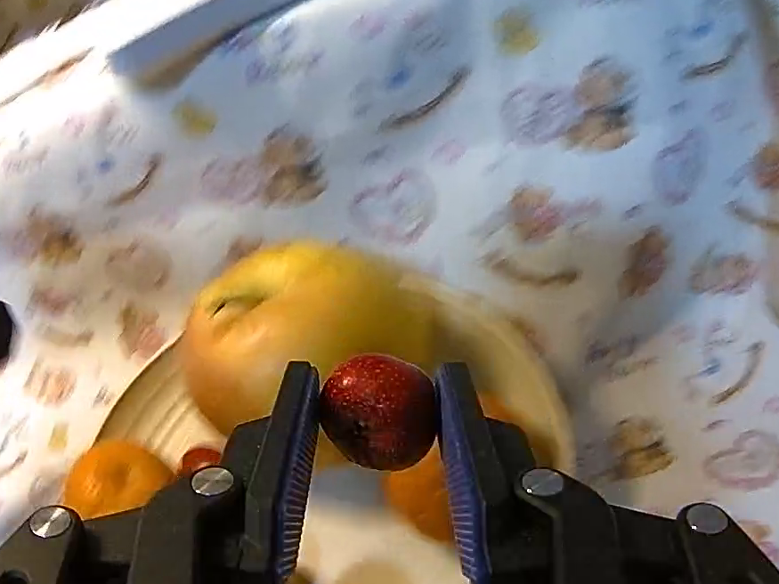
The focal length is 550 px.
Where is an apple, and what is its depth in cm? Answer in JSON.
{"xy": [324, 304], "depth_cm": 16.7}
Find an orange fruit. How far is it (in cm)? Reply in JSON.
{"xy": [117, 477], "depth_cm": 17.1}
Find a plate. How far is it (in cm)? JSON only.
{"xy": [359, 541], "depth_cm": 17.5}
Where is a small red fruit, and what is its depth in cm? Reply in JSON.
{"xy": [378, 413], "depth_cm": 10.7}
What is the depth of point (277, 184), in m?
0.234
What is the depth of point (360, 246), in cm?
25.3
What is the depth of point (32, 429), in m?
0.258
